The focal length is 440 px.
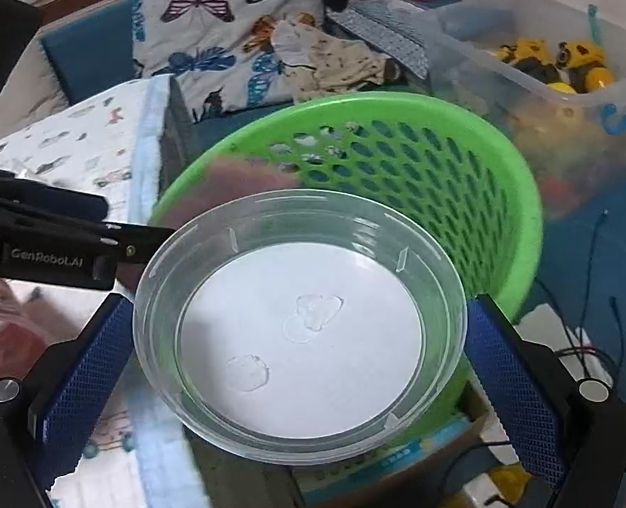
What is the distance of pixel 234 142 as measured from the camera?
0.359m

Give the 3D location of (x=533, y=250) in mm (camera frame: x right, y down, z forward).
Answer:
(116, 2, 212)

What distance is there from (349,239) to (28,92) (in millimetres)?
1327

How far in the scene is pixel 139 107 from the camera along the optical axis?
54.2cm

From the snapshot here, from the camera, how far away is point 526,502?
389mm

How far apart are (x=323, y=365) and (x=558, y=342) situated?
0.504 metres

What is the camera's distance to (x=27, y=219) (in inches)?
5.32

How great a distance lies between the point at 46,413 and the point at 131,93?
624 millimetres

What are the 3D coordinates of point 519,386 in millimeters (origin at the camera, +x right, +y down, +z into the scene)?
(44, 30, 85)

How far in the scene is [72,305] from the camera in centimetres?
30.6

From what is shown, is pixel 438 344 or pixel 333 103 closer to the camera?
pixel 438 344

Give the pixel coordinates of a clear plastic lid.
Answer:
(303,325)

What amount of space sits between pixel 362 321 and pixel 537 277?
1.794 ft

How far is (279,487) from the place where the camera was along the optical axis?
343 millimetres

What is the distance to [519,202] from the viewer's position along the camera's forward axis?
0.233m

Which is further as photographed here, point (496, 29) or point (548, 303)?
point (496, 29)

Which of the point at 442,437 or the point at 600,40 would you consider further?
the point at 600,40

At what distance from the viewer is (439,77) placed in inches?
30.23
